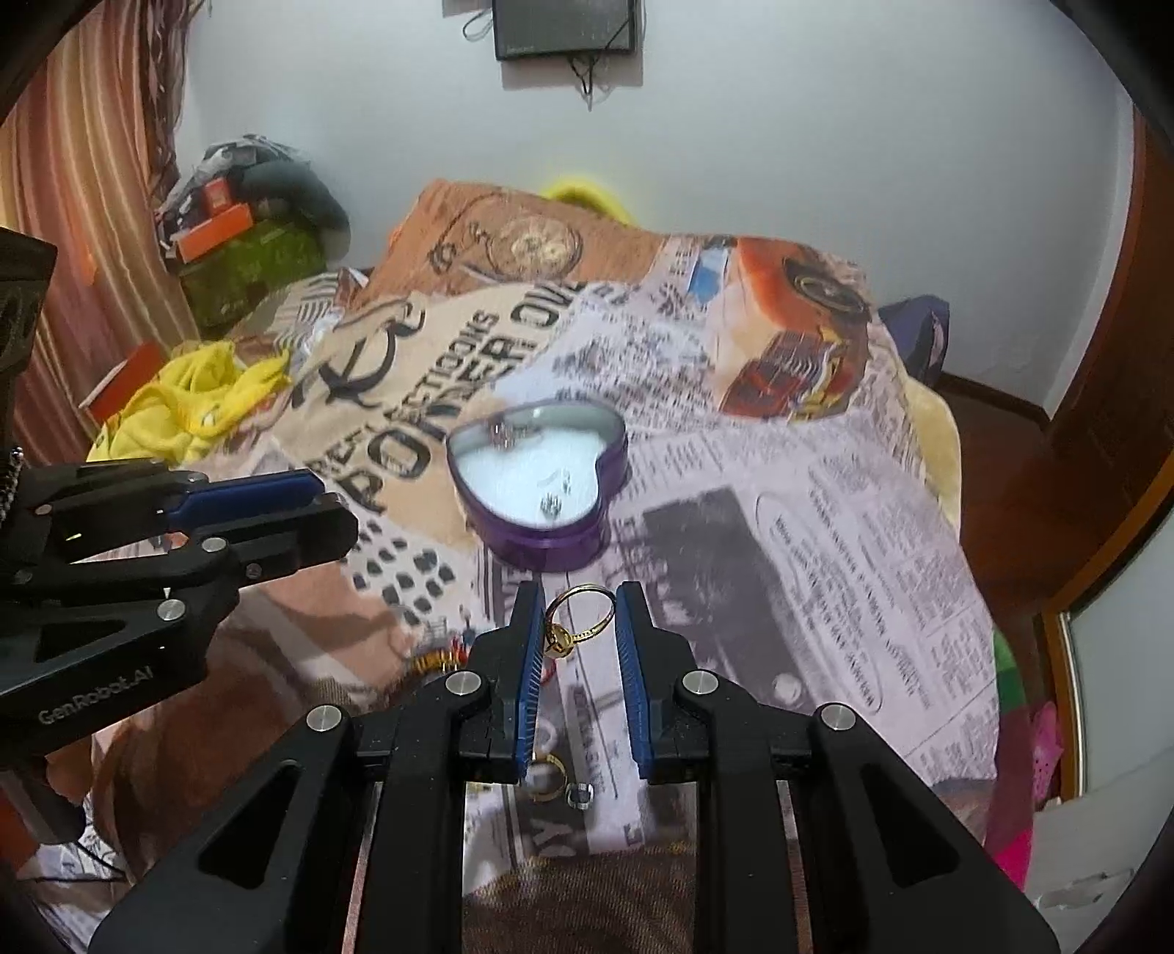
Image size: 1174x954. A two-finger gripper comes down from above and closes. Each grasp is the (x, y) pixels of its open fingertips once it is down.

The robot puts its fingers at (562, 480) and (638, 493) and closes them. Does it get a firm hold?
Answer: Yes

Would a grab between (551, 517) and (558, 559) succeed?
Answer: Yes

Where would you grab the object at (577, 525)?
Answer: [[572, 459], [647, 458]]

